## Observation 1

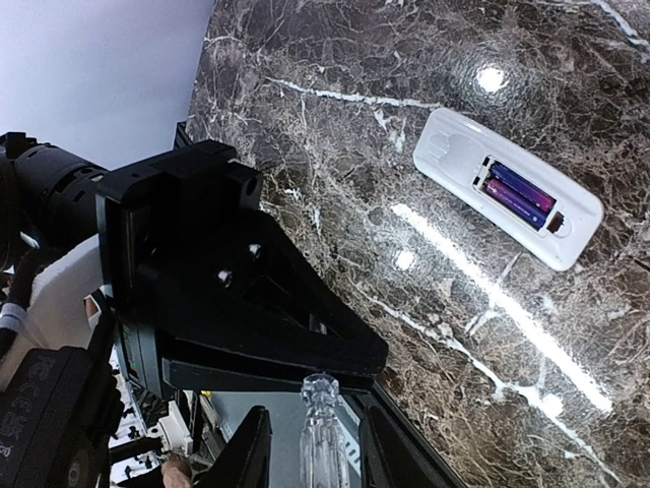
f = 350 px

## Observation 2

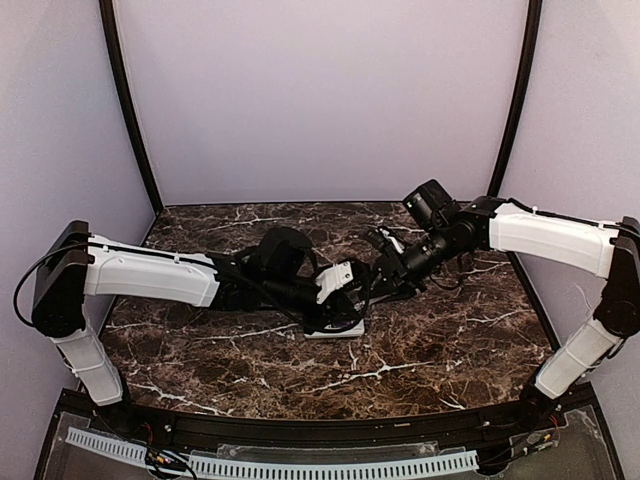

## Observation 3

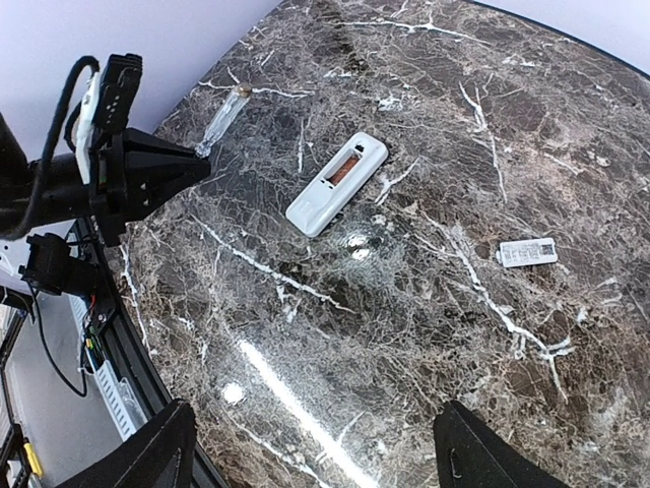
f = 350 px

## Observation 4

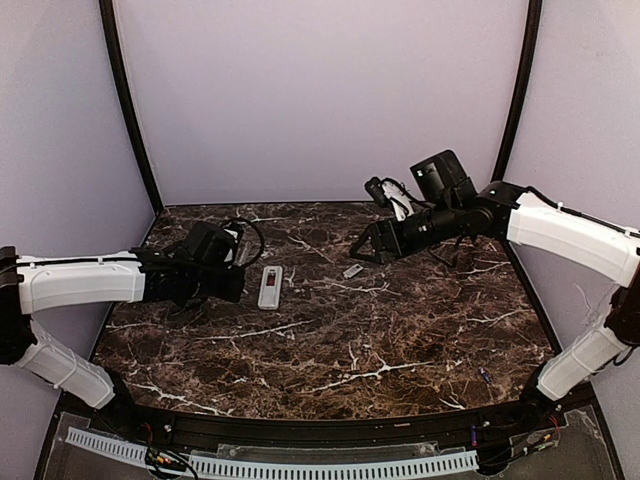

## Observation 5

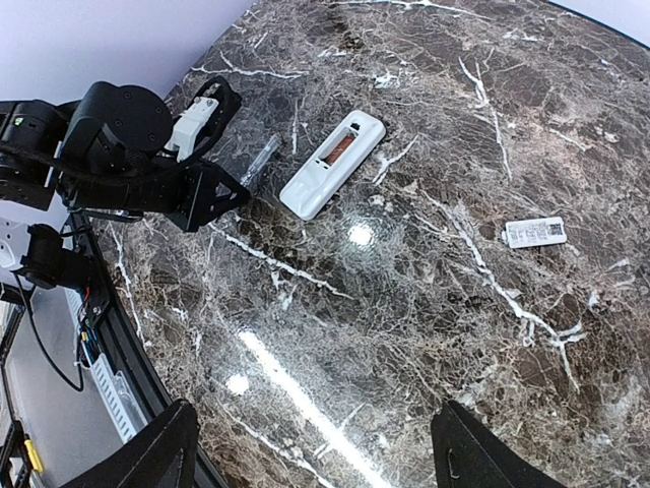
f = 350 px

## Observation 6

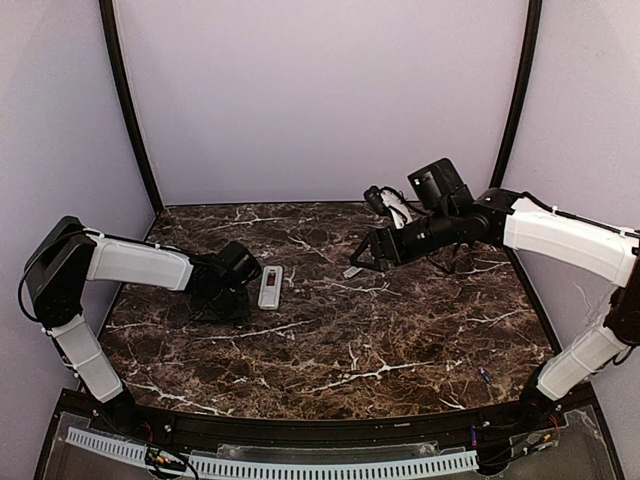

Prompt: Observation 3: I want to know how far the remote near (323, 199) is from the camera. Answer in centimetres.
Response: 37 cm

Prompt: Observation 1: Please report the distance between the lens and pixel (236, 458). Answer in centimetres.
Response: 7 cm

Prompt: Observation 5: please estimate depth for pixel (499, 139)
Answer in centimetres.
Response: 30 cm

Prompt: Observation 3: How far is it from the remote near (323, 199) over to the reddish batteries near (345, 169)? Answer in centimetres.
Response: 4 cm

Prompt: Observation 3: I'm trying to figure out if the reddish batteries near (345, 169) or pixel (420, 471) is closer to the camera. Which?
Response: Pixel (420, 471)

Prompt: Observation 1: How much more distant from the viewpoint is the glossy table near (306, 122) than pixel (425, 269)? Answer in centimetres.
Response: 9 cm

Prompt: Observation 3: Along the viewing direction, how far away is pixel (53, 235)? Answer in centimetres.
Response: 43 cm

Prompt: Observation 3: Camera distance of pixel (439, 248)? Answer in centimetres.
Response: 32 cm

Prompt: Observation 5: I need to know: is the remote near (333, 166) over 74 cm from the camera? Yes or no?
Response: No

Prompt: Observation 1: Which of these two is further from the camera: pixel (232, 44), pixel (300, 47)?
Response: Pixel (232, 44)

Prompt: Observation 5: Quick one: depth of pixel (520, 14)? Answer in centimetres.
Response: 33 cm

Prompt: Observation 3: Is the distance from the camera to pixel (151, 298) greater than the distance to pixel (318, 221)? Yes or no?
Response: Yes

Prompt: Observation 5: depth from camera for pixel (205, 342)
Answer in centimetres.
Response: 37 cm

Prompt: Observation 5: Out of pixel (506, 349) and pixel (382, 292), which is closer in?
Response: Pixel (506, 349)

